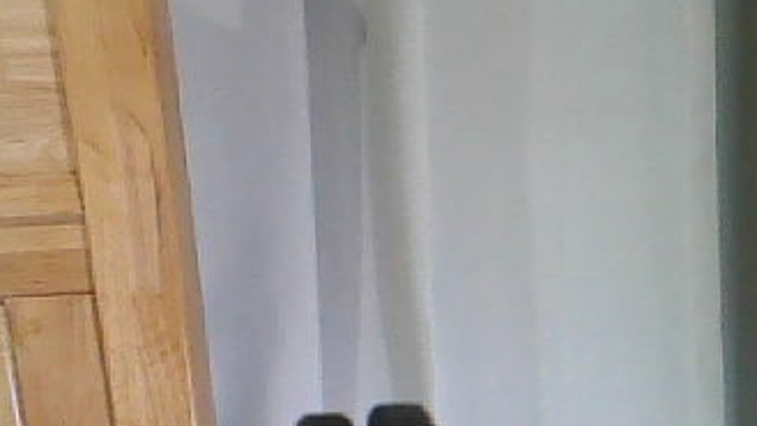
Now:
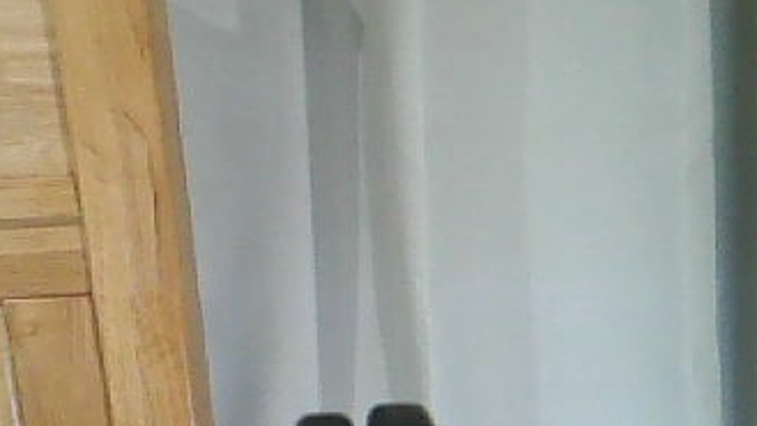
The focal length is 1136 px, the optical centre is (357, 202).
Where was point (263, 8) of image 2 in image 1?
[265, 5]
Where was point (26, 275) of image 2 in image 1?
[28, 273]
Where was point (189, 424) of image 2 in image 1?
[191, 423]
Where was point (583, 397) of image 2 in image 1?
[586, 395]
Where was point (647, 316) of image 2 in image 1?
[650, 315]
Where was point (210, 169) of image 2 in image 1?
[212, 167]
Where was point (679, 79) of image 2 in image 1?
[683, 77]
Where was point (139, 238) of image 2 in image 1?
[141, 236]
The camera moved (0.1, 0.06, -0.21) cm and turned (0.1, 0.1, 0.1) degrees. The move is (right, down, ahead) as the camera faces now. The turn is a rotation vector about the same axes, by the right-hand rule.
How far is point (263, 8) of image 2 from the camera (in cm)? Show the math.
Match in image 1: (265, 5)
Lens distortion: small
With the camera's turn undone = (265, 5) rotated by (-0.1, -0.1, -0.1) degrees = (263, 7)
Parallax in y = 7 - 8 = -1 px, too small to triangulate
Depth ~ 86.1 cm
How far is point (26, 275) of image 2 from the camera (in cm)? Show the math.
Match in image 1: (28, 273)
Lens distortion: small
With the camera's turn undone = (28, 273) rotated by (-0.1, -0.1, -0.1) degrees = (26, 276)
Parallax in y = 276 - 275 = 1 px, too small to triangulate
Depth ~ 78.4 cm
